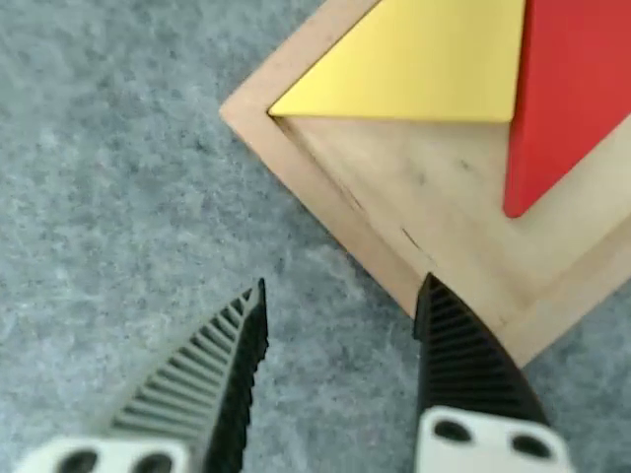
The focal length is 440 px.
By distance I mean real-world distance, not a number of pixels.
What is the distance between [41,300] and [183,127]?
0.232ft

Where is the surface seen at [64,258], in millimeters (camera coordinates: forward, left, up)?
(139, 77, -6)

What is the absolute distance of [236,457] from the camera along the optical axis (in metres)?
0.09

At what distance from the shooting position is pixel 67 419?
0.488ft

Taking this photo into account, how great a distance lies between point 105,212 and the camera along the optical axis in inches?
5.37

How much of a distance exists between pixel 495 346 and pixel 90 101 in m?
0.13

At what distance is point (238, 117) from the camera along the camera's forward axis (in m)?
0.13

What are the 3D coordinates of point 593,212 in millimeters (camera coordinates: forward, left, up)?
(140, -87, 8)

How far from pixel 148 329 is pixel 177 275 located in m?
0.02

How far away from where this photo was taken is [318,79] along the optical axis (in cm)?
12.4

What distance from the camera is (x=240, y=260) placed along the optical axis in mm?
140

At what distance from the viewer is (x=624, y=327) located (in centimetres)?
15.0

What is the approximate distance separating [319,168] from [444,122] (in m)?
0.04

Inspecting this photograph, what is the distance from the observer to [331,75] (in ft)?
0.41

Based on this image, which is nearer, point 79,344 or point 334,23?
point 334,23

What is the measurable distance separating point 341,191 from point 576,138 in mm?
69

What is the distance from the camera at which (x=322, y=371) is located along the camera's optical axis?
0.488 feet

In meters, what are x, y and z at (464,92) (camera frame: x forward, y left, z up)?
(0.125, -0.042, 0.041)

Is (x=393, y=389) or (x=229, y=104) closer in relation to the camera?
(x=229, y=104)

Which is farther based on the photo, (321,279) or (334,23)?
(321,279)

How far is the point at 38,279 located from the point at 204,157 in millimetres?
65
